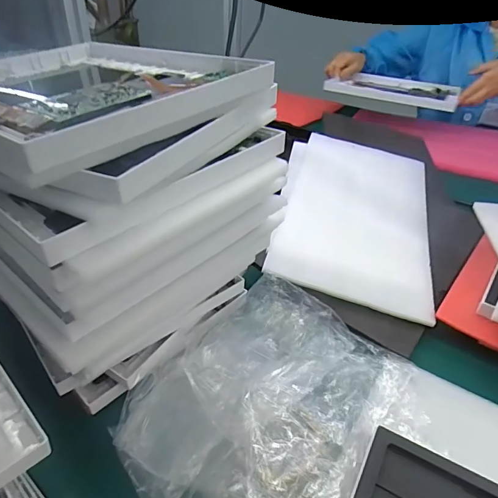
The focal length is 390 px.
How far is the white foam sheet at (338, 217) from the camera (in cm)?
63.4
